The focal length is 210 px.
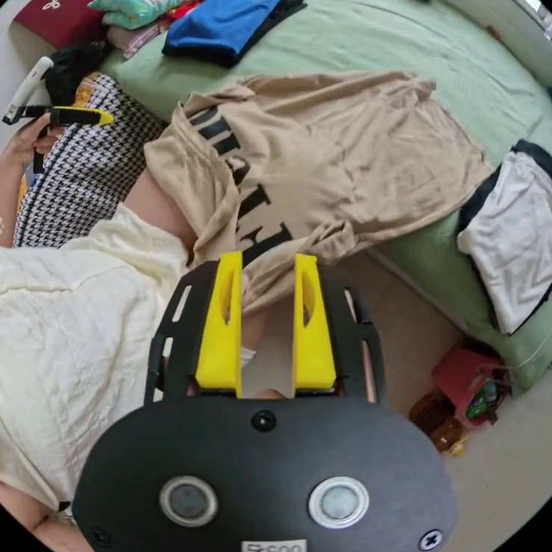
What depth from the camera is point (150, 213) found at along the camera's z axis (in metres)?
0.292

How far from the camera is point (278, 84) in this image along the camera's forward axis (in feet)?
0.930

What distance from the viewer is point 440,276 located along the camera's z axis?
314 mm

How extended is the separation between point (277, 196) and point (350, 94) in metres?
0.260

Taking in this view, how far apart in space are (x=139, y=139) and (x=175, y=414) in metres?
0.872

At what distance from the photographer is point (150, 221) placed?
0.294m

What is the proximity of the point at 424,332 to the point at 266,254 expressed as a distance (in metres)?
0.806

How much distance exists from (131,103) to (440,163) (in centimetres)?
87.3

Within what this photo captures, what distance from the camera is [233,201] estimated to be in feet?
0.854

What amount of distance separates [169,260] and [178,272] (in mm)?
27

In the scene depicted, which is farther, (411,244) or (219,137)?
(411,244)

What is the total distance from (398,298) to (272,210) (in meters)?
0.677

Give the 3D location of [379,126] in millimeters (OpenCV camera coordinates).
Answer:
(181, -253, 273)

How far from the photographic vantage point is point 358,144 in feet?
0.922

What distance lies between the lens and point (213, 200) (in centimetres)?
27.5

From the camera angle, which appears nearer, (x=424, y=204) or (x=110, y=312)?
(x=110, y=312)

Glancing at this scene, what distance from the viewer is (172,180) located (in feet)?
0.892

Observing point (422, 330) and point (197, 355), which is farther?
point (422, 330)

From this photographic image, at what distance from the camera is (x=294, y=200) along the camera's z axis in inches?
10.65

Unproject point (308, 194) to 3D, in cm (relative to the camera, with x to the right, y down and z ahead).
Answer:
(4.5, -11.2, 27.0)

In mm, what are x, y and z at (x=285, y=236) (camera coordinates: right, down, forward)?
(13, -53, 273)

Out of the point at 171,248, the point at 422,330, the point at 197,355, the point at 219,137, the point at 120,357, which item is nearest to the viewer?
the point at 197,355

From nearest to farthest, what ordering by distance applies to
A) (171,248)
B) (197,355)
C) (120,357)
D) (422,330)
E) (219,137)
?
(197,355) < (120,357) < (219,137) < (171,248) < (422,330)
